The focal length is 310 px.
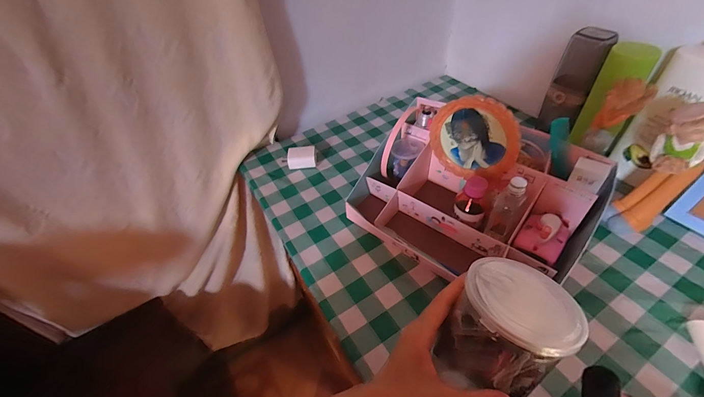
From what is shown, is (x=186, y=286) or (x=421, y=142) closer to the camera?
(x=421, y=142)

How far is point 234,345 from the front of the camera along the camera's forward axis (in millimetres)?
1065

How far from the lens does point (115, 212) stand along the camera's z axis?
1.923ft

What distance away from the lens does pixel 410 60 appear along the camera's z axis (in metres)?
0.81

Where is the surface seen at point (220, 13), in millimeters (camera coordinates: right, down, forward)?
(-213, -300, 509)

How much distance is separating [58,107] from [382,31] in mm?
633

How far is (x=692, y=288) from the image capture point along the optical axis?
408 mm

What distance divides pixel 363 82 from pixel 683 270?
673mm

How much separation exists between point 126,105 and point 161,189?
0.17 metres

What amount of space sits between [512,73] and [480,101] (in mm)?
362

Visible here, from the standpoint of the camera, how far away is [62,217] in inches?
21.17

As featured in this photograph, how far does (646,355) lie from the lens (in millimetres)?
362

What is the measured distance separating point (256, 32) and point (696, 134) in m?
0.61

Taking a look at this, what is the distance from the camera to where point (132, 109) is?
0.52 meters

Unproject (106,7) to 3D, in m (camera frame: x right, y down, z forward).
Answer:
(-0.351, -0.272, 0.449)

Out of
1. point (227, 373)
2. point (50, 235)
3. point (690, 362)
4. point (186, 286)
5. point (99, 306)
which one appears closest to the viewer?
point (690, 362)

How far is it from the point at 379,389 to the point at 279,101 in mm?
523

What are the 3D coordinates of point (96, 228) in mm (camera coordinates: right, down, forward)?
(-475, 55, 584)

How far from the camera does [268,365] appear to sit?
3.672ft

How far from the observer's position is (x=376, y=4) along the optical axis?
70.3 cm

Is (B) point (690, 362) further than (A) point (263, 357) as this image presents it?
No

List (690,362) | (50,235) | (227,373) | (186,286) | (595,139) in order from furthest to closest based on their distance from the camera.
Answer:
(227,373) → (186,286) → (50,235) → (595,139) → (690,362)
